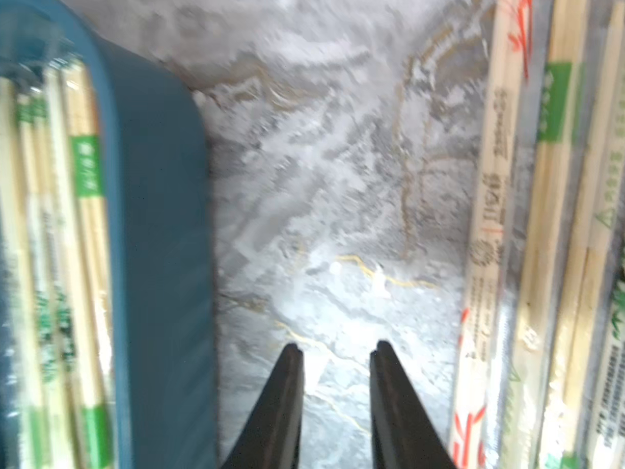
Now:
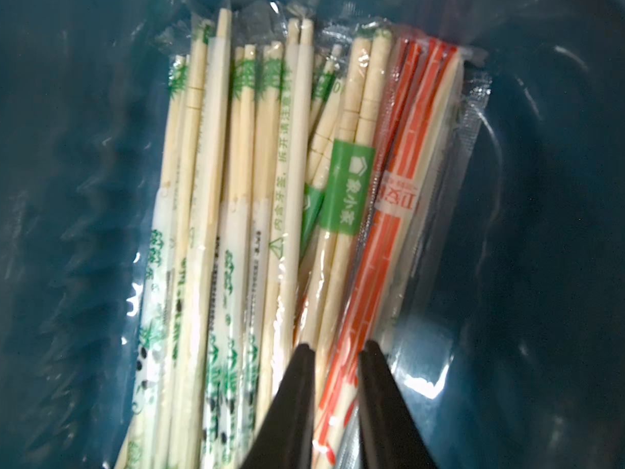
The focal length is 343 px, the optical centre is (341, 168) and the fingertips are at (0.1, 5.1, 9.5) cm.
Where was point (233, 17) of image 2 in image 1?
[10, 81]
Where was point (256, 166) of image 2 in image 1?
[39, 171]
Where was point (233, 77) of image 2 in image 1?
[17, 118]
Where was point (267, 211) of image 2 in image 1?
[51, 199]
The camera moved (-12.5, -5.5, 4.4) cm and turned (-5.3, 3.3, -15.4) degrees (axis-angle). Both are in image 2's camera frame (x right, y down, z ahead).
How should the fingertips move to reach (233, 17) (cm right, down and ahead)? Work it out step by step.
Same point in image 1: (10, 81)
Lens distortion: small
Without the rotation = (10, 81) rotated by (5.3, -3.3, 15.4) degrees = (-2, -57)
Parallax in x = -2 − 233 = -235 px
Pixels from centre = -2 − 341 = -343 px
Depth = (focal length × move right − pixels from centre × move ahead) / parallax = (343 × (-12.5) − (-343) × 4.4) / (-235) = (-4287.5 − (-1509.2)) / (-235) = -2778.3 / (-235) = 11.8 cm
Right of the camera ≈ -3.7 cm
Down from the camera ≈ -4.9 cm
From the fingertips = (right, down, depth) − fingertips = (-3.7, -4.9, 11.8) − (0.1, 5.1, 9.5) = (-3.8, -10.0, 2.3) cm
Between the fingers? no
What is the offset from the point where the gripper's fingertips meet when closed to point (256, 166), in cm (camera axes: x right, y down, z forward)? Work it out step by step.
Same point in image 1: (39, 171)
Lens distortion: small
Without the rotation = (39, 171) rotated by (5.3, -3.3, 15.4) degrees = (13, 50)
Parallax in x = 13 − 256 = -243 px
Pixels from centre = 13 − 341 = -328 px
Depth = (focal length × move right − pixels from centre × move ahead) / parallax = (343 × (-12.5) − (-328) × 4.4) / (-243) = (-4287.5 − (-1443.2)) / (-243) = -2844.3 / (-243) = 11.7 cm
Right of the camera = (x − centre x) × depth / focal length = (256 − 341) × 11.7 / 343 = -2.9 cm
Down from the camera = (y − centre y) × depth / focal length = (166 − 168) × 11.7 / 343 = -0.1 cm
From the fingertips = (right, down, depth) − fingertips = (-2.9, -0.1, 11.7) − (0.1, 5.1, 9.5) = (-3.0, -5.2, 2.2) cm
Between the fingers? no
